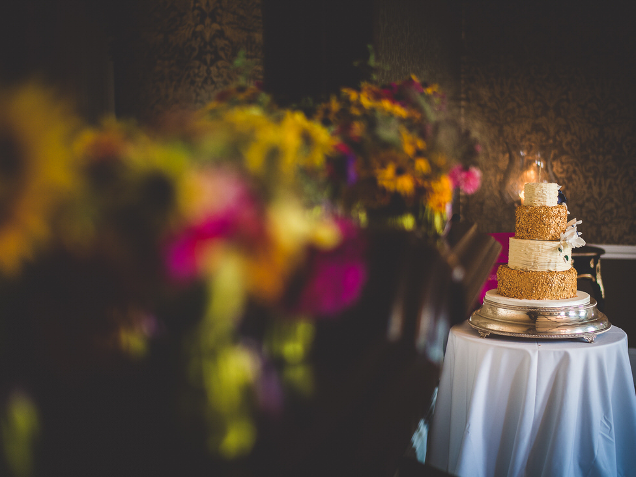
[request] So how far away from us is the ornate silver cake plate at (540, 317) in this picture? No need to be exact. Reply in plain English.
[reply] Maybe 6 ft.
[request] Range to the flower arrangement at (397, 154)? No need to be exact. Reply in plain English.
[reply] It's about 5 ft away.
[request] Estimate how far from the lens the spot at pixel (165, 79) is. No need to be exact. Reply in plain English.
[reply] Depth: 4 ft.
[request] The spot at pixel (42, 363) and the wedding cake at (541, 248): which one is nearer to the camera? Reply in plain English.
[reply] The spot at pixel (42, 363) is the nearer one.
